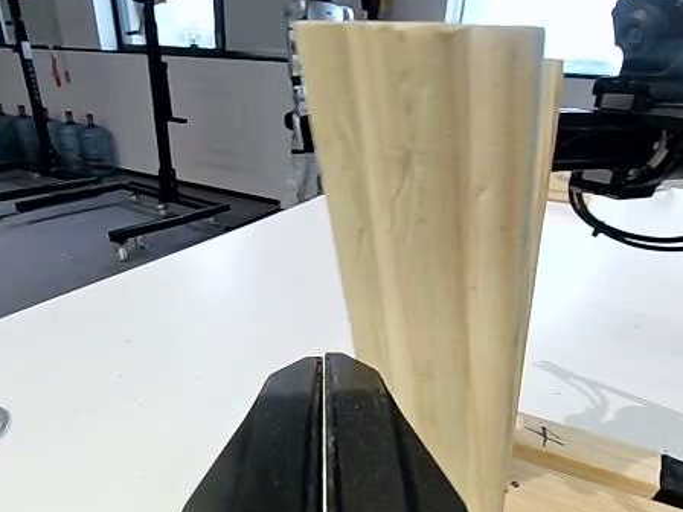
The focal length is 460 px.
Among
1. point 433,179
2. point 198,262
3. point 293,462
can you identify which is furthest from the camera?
point 198,262

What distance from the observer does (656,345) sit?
1.528 ft

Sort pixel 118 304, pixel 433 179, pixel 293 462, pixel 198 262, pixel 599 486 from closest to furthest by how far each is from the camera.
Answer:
pixel 293 462 → pixel 433 179 → pixel 599 486 → pixel 118 304 → pixel 198 262

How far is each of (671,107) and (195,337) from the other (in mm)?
382

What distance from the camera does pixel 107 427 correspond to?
30.8cm

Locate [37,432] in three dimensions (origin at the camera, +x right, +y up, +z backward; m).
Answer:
(-0.209, -0.120, -0.299)

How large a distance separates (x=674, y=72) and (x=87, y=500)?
1.356 ft

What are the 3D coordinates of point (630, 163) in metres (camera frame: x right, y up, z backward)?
(0.167, 0.052, -0.286)

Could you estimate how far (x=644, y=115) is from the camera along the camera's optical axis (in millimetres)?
277

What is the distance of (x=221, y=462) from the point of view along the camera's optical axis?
0.063 metres

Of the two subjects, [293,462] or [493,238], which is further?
[493,238]

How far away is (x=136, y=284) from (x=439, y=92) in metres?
0.489

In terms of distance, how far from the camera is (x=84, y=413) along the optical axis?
0.318 meters

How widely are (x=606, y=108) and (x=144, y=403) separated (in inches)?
14.17

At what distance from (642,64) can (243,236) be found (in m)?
0.508

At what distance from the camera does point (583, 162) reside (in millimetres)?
284

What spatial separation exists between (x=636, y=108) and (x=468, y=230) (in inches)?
8.78

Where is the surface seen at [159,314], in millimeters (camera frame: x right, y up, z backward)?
(-183, -59, -455)

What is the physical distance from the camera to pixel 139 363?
378 millimetres

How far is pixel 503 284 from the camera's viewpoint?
0.119 meters

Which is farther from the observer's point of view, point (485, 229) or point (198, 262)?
point (198, 262)

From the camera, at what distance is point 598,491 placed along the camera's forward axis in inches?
10.38

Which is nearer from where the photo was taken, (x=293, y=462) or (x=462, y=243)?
(x=293, y=462)
